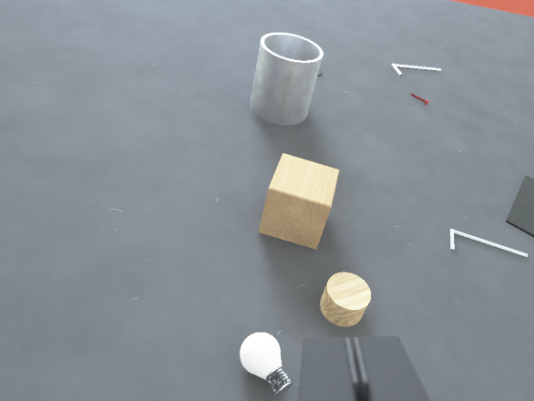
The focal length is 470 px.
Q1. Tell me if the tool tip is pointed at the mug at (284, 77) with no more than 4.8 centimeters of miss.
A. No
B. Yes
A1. A

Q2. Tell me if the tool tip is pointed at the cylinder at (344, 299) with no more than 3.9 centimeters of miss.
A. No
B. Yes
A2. A

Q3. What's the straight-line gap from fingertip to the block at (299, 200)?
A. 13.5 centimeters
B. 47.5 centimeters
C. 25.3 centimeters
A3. C

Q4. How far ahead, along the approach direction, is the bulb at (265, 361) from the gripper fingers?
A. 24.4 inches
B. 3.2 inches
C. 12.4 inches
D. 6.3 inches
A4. D

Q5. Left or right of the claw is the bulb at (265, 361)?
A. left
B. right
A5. A

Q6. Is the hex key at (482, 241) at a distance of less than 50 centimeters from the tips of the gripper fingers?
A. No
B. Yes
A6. B

